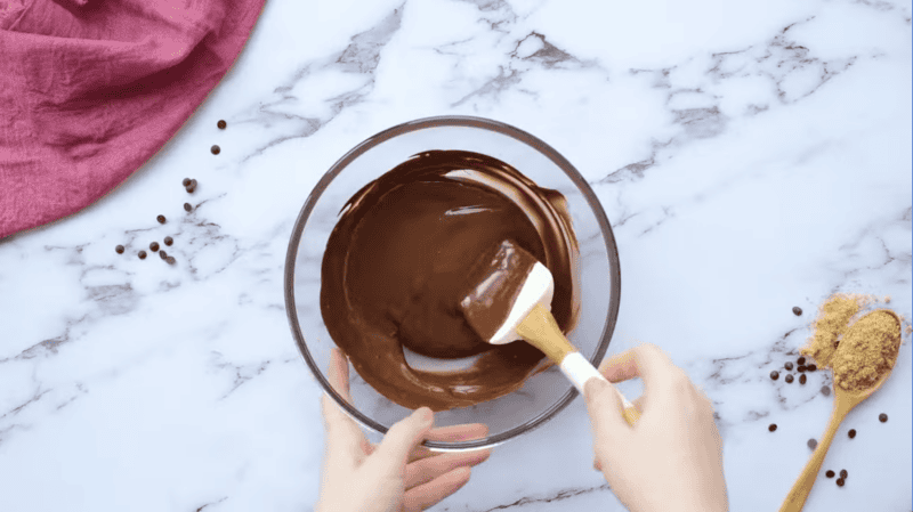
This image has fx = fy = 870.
The span of the bowl rim at column 451, row 124 from edge to edge is 212 mm.
The span of the melted chocolate at column 433, row 269 from edge to edge is 174 mm.
The span of the wooden spatula handle at column 565, row 354 from edge to edge is 15 mm.
